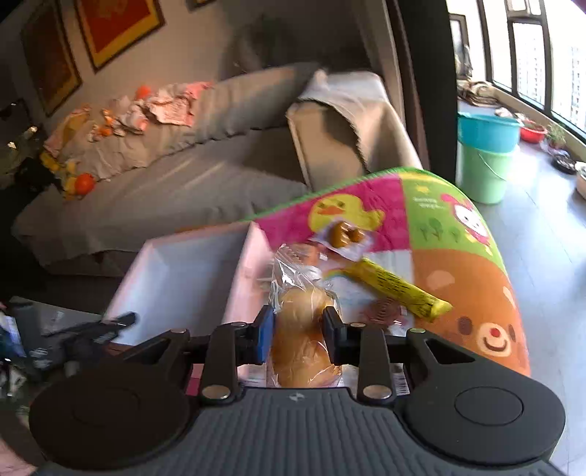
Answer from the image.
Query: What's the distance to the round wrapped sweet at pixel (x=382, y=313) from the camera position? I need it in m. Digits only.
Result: 0.284
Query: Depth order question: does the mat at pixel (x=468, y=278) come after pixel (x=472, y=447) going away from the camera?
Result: yes
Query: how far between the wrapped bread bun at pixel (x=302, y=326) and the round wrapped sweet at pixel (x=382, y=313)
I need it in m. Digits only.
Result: 0.178
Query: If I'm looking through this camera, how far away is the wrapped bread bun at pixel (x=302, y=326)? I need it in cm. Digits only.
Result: 13.4
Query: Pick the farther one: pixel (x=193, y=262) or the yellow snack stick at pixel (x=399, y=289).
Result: pixel (x=193, y=262)
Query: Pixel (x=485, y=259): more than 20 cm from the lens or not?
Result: yes
